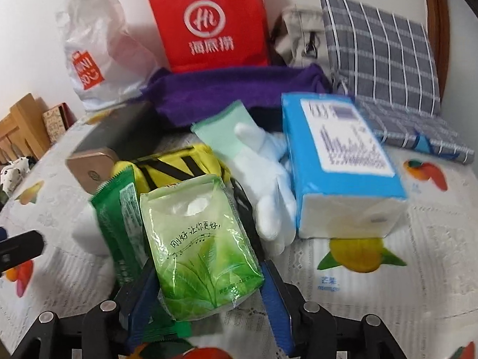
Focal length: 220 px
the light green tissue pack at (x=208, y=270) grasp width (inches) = 1.9
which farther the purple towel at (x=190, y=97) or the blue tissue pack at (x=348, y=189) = purple towel
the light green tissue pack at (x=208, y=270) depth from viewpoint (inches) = 4.0
